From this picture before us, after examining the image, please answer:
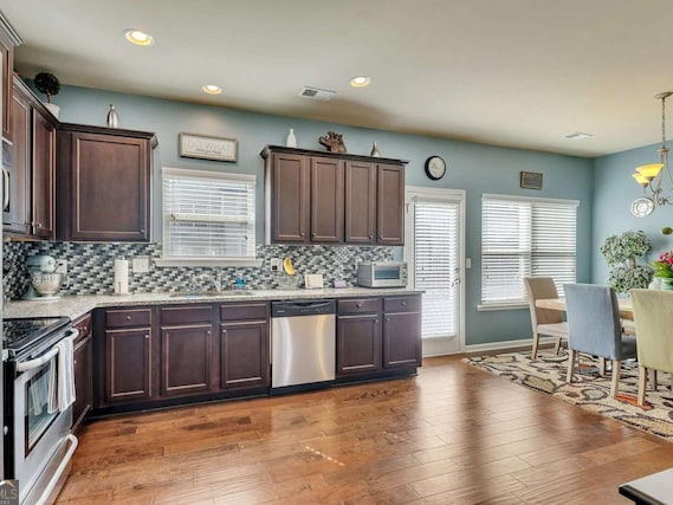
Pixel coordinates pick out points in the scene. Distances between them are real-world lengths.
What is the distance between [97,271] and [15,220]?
1.14 metres

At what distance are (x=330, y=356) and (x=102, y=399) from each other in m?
1.94

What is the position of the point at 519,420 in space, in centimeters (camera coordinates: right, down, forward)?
(145, 133, 311)

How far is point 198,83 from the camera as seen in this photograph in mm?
3382

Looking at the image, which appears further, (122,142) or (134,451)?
(122,142)

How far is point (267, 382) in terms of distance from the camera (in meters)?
3.48

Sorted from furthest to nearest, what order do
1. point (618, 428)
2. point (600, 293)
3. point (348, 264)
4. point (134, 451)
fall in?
point (348, 264) → point (600, 293) → point (618, 428) → point (134, 451)

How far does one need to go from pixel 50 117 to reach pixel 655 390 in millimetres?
5828

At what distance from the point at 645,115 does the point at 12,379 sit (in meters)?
5.75

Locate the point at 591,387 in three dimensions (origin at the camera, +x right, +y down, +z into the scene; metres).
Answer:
(2.49, 1.32, 3.86)

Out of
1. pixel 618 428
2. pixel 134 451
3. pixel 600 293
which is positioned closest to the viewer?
pixel 134 451

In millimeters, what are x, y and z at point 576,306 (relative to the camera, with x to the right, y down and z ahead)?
(2313, 526, 3815)

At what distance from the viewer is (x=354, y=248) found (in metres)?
4.53

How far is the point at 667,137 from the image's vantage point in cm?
507

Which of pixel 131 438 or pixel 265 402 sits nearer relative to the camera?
pixel 131 438

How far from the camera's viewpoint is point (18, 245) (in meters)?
3.07

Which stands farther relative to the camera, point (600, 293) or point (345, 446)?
point (600, 293)

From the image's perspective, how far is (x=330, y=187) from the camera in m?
4.04

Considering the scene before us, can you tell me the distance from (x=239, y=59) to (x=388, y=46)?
1.15 m

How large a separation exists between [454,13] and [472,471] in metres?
2.83

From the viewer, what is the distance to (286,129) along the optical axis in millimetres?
4212

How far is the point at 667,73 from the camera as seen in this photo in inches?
131

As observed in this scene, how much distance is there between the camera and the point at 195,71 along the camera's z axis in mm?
3163
